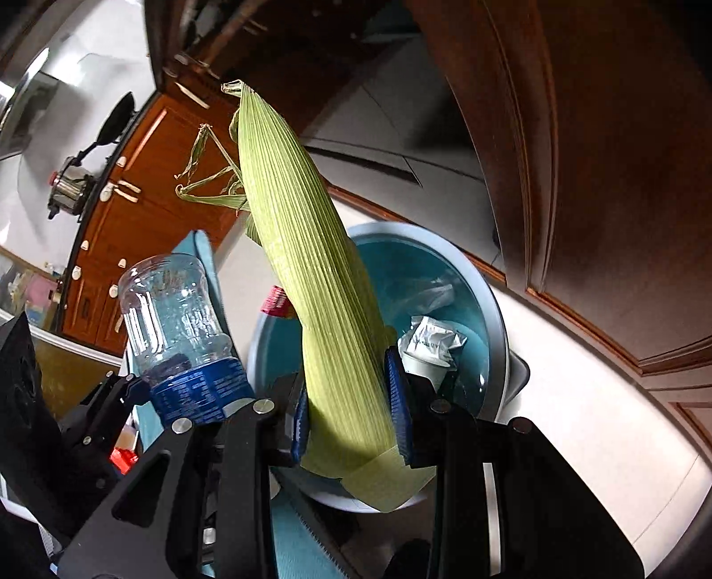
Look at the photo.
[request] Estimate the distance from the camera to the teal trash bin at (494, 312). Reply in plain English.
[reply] The z-distance from the camera to the teal trash bin at (494, 312) is 14.6 cm.
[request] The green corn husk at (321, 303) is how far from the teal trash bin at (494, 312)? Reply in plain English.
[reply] In the real scene, the teal trash bin at (494, 312) and the green corn husk at (321, 303) are separated by 11.0 cm, point to point.
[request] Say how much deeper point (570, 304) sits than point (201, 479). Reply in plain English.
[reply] Relative to point (201, 479), point (570, 304) is further back by 25.2 cm.
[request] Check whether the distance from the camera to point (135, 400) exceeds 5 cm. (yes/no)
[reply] yes
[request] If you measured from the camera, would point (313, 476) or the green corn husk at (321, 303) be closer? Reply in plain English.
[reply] For point (313, 476) versus the green corn husk at (321, 303), closer to the camera is the green corn husk at (321, 303).
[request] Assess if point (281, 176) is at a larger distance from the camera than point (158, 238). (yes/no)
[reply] no
